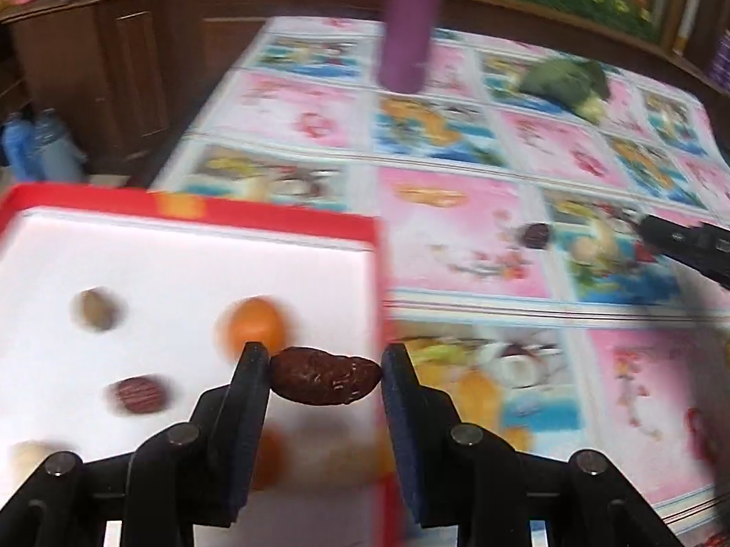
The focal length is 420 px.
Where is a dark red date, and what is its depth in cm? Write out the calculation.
Position in the image: (308, 376)
Endpoints: (319, 405), (328, 353)
Span in the image = √((328 - 319)² + (405 - 353)²) = 53 px
Real span ≈ 1.5 cm
Distance = focal length × real span / span in the image = 420 × 1.5 / 53 = 11.9 cm
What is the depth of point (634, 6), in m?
1.005
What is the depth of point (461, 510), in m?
0.064
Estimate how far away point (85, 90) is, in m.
1.262
